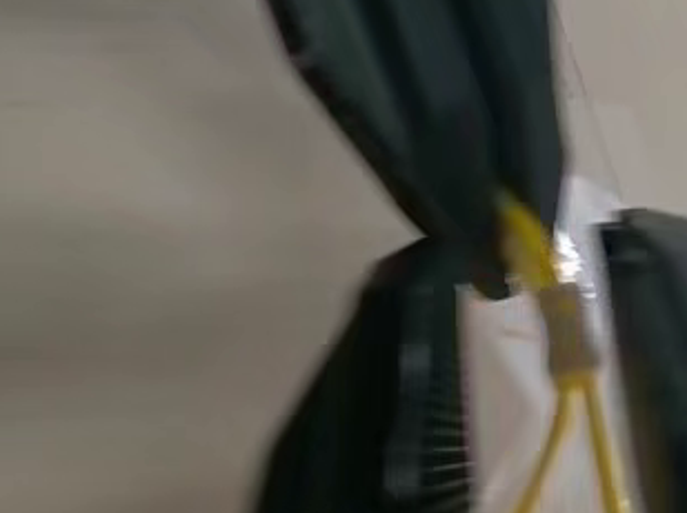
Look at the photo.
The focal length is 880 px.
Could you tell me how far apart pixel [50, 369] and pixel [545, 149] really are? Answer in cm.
9.4 cm.
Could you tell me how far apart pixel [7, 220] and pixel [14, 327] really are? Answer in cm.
1.9 cm.
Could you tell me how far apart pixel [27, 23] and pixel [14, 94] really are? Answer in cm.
1.6 cm.
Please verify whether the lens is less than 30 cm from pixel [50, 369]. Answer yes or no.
Yes.
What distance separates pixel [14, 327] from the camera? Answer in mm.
155 mm.
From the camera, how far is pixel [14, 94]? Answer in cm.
16.7 cm.
